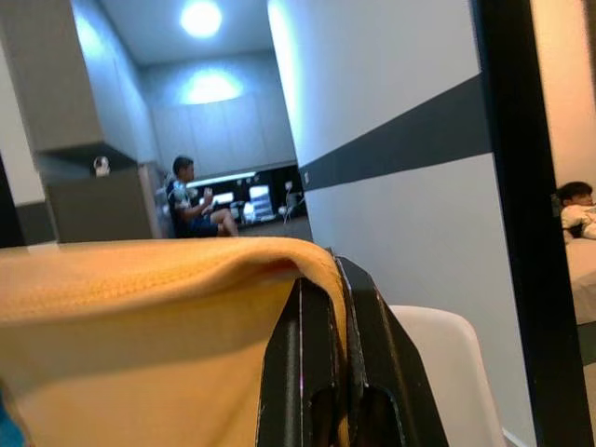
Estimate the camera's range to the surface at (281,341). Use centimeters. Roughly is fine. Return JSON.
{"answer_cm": 7}
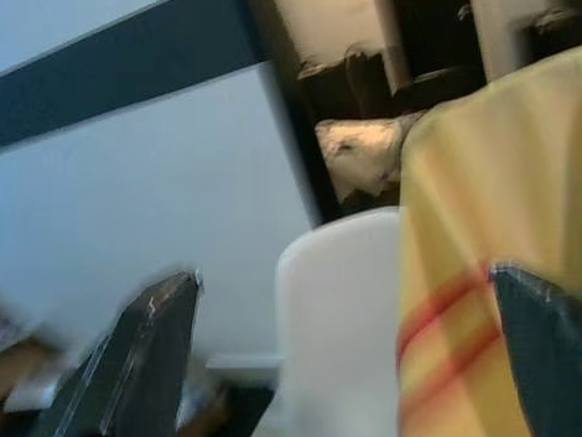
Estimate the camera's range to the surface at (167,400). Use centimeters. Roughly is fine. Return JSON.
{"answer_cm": 9}
